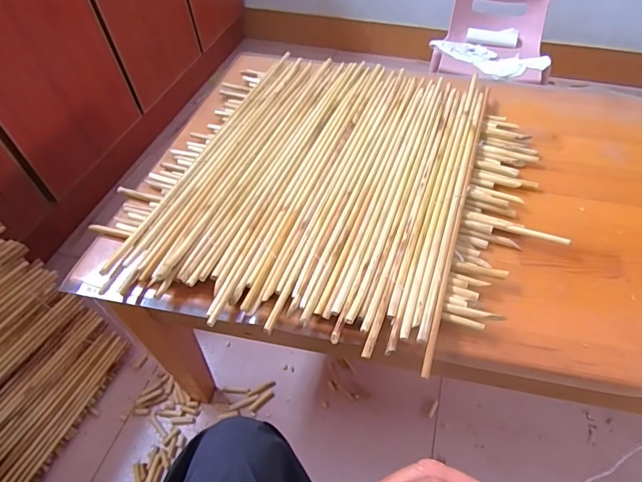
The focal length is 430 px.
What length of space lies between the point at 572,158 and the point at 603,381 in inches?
14.54

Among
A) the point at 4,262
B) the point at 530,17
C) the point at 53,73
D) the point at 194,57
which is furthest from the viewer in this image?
the point at 194,57

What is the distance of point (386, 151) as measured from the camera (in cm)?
64.3

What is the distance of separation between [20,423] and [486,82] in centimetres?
103.6

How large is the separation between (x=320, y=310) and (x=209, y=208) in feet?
0.731

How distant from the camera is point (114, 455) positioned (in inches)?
33.94

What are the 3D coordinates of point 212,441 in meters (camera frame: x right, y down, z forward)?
(-0.105, 0.199, 0.438)

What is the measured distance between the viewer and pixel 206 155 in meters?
0.666

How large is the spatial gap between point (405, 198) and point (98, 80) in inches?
36.39

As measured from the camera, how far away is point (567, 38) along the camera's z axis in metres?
1.474

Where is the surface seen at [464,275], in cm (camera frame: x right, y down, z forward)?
(17.4, 4.2, 50.2)

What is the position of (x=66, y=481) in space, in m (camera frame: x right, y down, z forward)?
(-0.457, 0.438, 0.829)

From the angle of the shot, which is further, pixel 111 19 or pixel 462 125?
pixel 111 19

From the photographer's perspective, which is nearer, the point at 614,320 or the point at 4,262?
the point at 614,320

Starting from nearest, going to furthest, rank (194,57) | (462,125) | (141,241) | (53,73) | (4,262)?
(141,241)
(462,125)
(4,262)
(53,73)
(194,57)

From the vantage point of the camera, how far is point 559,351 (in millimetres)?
450

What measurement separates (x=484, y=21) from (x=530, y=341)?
1.051 metres

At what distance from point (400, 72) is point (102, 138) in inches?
32.11

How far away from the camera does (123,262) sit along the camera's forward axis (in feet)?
1.838

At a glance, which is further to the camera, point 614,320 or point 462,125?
point 462,125

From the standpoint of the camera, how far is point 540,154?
65.6cm

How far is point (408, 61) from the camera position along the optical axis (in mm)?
1591

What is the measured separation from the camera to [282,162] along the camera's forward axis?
0.645 meters
